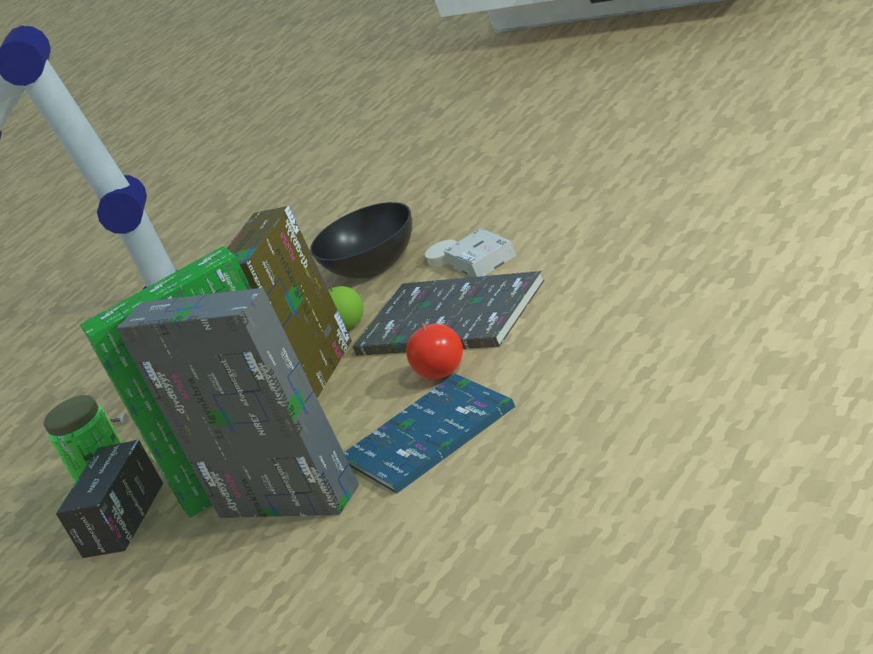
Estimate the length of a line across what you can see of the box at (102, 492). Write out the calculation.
Real span: about 9.6 cm
Endpoints: (79, 478), (143, 519)
Apparent span = sqrt((143 - 79)^2 + (519 - 478)^2) = 76 px
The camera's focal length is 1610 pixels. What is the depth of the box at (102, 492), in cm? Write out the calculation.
Depth = focal length * real span / apparent span = 1610 * 9.6 / 76 = 203.4 cm
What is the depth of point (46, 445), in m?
2.352
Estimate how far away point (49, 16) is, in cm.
480.3
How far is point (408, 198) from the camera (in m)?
2.634
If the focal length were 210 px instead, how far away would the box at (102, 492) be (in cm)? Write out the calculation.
Depth = focal length * real span / apparent span = 210 * 9.6 / 76 = 26.5 cm
